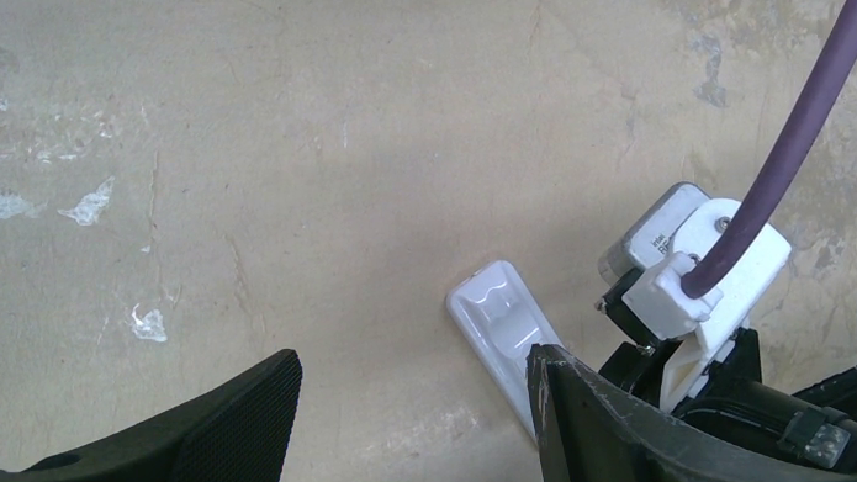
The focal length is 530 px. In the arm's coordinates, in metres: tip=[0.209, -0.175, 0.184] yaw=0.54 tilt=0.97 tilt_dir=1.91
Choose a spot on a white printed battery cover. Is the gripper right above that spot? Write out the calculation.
White printed battery cover: at (493, 307)
Where the gripper would land: (349, 333)
Gap right in the image ≈ 0.083 m
Gap up in the image ≈ 0.016 m
Image right, in the arm's axes = (cos(yaw), sin(yaw)) = (cos(0.54), sin(0.54)) = (0.858, 0.514)
Image up, in the arm's axes = (-sin(yaw), cos(yaw)) = (-0.514, 0.858)
Move = gap right * image right + gap up * image up = 0.083 * (0.858, 0.514) + 0.016 * (-0.514, 0.858) = (0.063, 0.056) m
Target = tip + move = (0.209, -0.175) + (0.063, 0.056) = (0.272, -0.119) m
Distance to move = sqrt(0.063^2 + 0.056^2) = 0.084 m
Lined up (within 0.02 m)? 0.084 >= 0.02, so no
